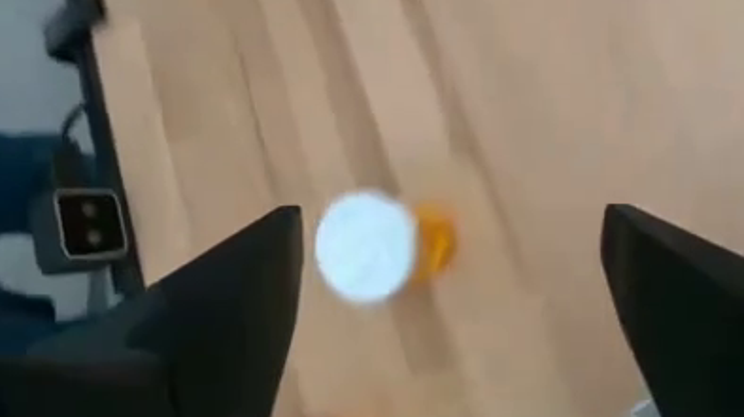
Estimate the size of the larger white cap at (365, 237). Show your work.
True size: about 4.6 cm
Edges: (365, 191), (365, 302)
Apparent size = 302 - 191 = 111 px
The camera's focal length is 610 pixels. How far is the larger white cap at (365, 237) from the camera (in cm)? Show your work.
Distance from the camera = focal length * true size / apparent size = 610 * 4.6 / 111 = 25.3 cm
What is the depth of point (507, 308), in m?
0.290
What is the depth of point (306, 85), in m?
0.354
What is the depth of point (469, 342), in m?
0.296
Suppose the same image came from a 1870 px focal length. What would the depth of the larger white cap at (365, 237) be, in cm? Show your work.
Distance from the camera = focal length * true size / apparent size = 1870 * 4.6 / 111 = 77.5 cm
